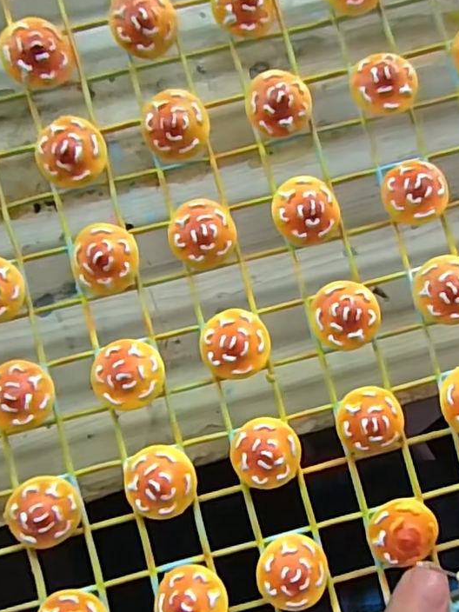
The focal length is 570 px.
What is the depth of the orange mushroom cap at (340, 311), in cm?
16.5
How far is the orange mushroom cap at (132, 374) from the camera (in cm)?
16.4
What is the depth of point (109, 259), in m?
0.160
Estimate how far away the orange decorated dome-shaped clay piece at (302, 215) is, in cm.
16.8
